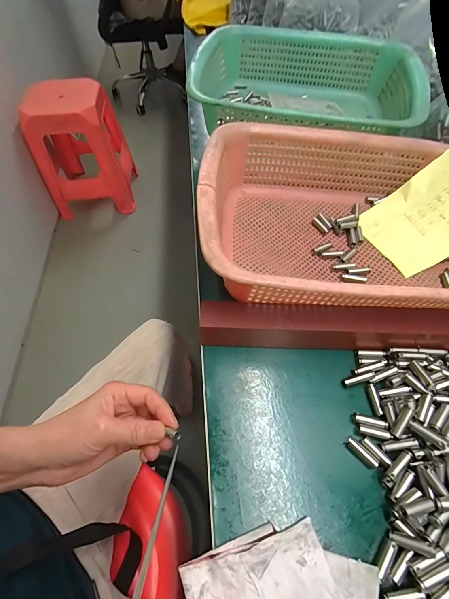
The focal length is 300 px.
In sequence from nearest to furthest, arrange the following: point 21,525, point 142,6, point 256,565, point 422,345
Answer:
point 256,565 → point 422,345 → point 21,525 → point 142,6

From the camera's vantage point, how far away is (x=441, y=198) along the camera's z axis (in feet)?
1.078

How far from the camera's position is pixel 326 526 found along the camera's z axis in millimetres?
202

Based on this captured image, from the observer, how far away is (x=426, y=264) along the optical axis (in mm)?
314

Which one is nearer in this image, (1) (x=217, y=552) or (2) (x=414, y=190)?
(1) (x=217, y=552)

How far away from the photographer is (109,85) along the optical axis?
2022 millimetres

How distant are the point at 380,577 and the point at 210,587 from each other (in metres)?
0.105

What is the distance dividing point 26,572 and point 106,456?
11.8cm

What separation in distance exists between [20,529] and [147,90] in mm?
2431

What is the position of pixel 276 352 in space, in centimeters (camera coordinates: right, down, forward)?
(4.7, 4.8, 27.2)

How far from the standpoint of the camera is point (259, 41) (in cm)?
46.4

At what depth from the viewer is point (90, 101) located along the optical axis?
46.01 inches

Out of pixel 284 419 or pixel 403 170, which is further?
pixel 403 170

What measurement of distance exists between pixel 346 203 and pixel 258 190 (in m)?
0.113

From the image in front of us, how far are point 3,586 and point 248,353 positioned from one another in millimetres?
272

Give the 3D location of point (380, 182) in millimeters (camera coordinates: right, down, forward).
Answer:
(194, -145, 369)

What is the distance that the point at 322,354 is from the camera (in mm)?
273

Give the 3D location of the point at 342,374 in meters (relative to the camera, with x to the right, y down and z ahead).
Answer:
(0.105, 0.066, 0.263)

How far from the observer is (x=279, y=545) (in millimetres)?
192

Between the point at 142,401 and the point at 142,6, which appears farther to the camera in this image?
the point at 142,6

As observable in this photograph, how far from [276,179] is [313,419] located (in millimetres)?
278

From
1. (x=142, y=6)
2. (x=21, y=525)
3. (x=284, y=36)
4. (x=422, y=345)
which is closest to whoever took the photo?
(x=422, y=345)

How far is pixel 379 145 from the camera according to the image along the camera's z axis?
0.336 meters
